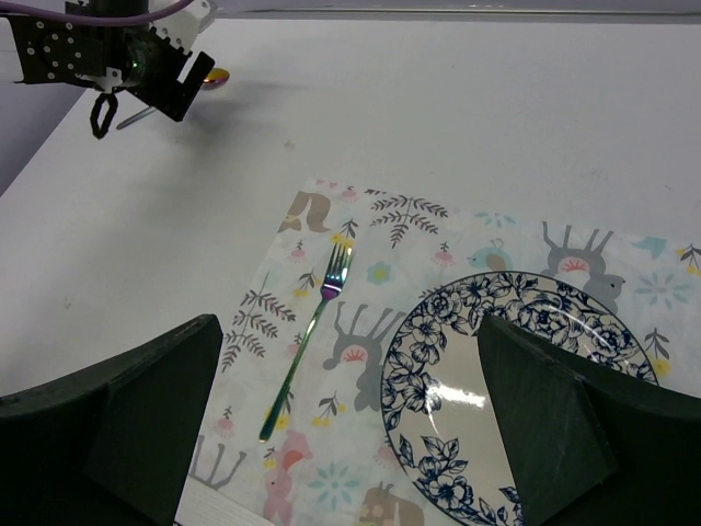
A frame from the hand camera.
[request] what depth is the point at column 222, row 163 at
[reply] 59.9 centimetres, roughly.
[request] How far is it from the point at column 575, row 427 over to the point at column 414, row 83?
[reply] I'd say 56.2 centimetres.
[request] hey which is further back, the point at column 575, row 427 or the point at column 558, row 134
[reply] I think the point at column 558, row 134.
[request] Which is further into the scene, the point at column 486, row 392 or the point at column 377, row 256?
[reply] It would be the point at column 377, row 256.
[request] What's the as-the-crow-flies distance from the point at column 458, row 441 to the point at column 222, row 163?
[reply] It's about 45.9 centimetres.
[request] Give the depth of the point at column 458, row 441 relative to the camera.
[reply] Roughly 35.6 centimetres from the viewpoint.
